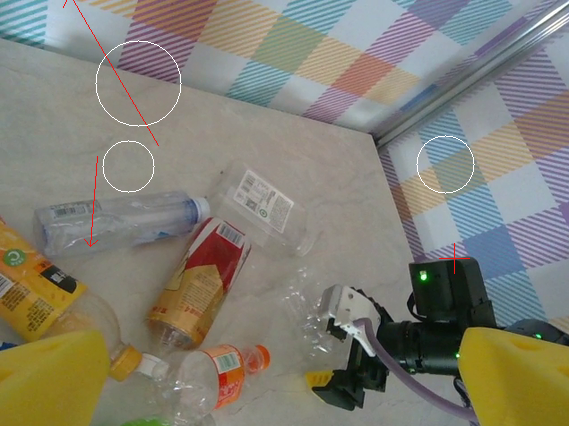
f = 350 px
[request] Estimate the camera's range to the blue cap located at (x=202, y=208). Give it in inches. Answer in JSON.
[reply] {"answer_in": 17.0}
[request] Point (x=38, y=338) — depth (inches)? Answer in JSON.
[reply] {"answer_in": 11.1}
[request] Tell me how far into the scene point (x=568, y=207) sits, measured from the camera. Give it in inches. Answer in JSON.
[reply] {"answer_in": 23.2}
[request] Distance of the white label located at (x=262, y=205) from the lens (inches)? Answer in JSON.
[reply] {"answer_in": 18.9}
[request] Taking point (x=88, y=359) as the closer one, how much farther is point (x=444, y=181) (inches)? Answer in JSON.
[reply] {"answer_in": 26.6}
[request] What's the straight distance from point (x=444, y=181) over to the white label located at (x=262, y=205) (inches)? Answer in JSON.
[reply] {"answer_in": 18.5}
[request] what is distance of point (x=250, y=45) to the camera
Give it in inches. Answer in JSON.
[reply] {"answer_in": 20.5}
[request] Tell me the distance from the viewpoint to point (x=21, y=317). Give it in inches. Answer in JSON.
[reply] {"answer_in": 11.0}
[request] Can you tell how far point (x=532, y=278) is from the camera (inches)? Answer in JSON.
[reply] {"answer_in": 24.6}
